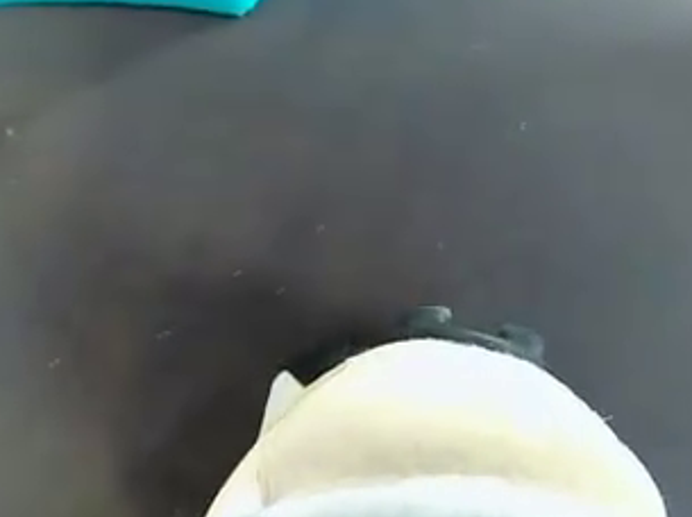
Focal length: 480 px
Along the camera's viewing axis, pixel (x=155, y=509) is 5.6 inches out.
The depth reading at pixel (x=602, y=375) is 5.9 inches.
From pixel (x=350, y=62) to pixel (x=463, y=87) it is 2.0 inches.
